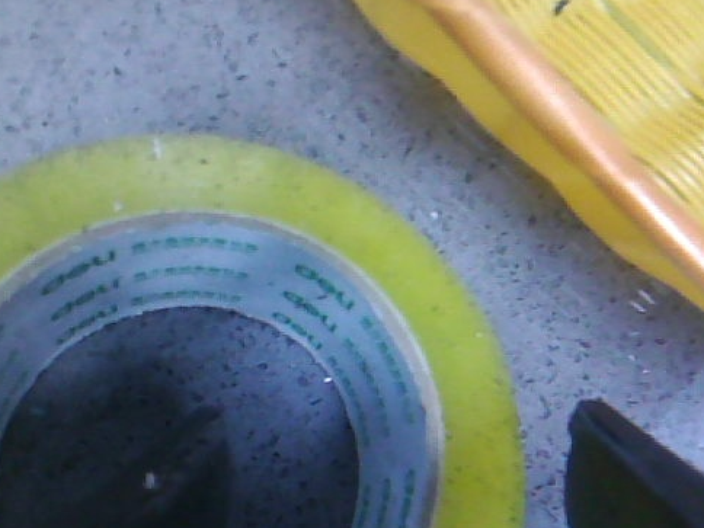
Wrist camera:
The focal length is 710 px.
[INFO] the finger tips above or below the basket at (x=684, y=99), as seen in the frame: Below
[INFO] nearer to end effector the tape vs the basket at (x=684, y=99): The tape
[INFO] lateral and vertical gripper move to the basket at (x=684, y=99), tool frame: 9.5 cm right; 4.6 cm up
